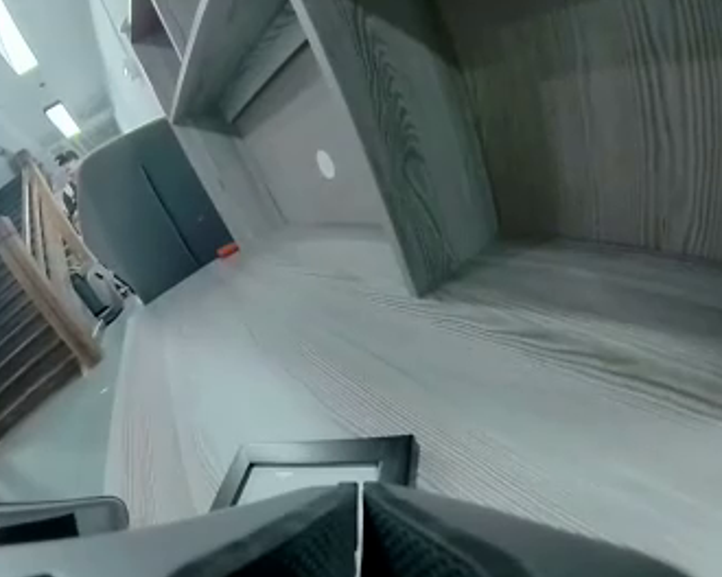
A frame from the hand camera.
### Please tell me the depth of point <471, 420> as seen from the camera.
16.2cm

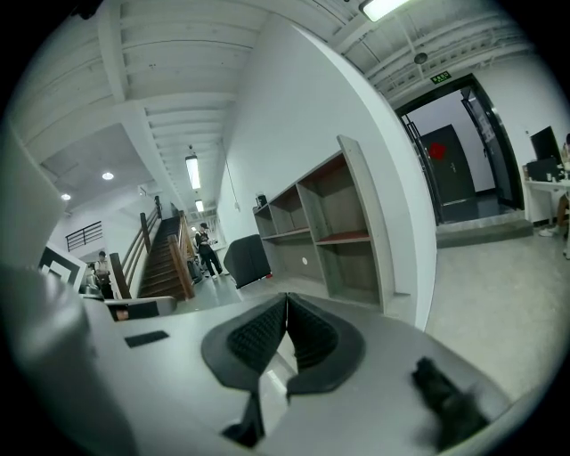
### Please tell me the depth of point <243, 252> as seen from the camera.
112.4cm

